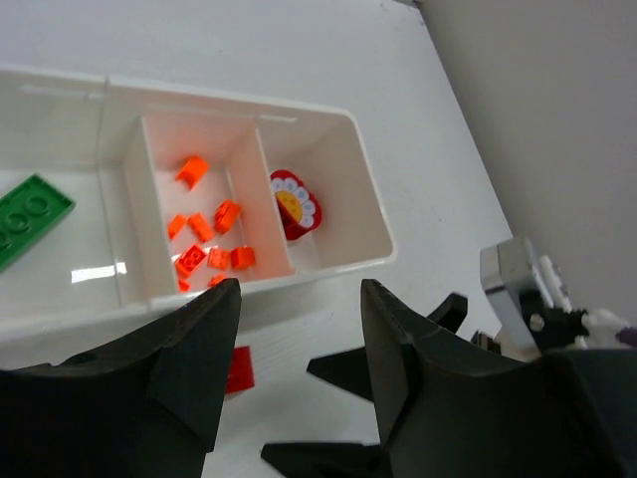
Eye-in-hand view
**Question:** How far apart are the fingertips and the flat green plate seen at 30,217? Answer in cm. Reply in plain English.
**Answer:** Distance from the fingertips to the flat green plate seen at 30,217: 21.8 cm.

